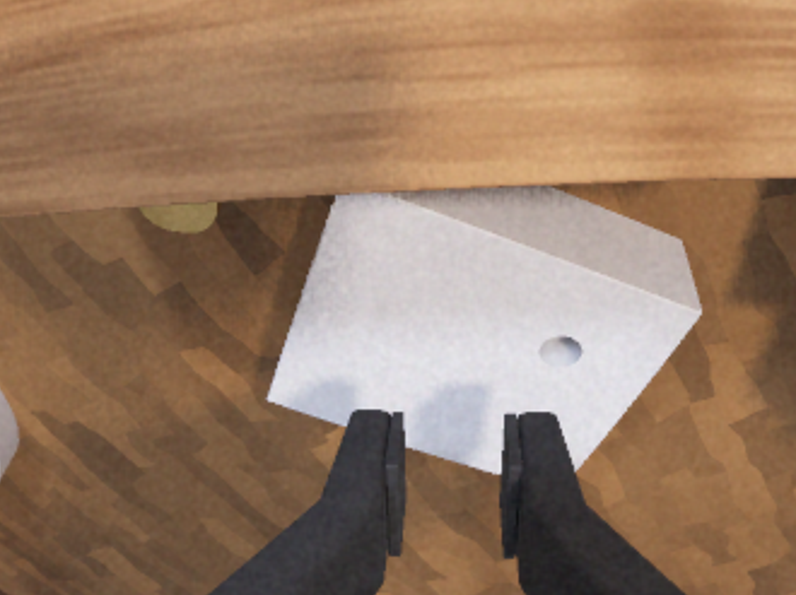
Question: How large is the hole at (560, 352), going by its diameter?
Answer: 1.0 centimetres

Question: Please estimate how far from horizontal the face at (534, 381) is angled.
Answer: 0°

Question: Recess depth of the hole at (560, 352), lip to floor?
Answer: 1.0 centimetres

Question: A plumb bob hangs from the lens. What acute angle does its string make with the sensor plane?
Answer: 50°

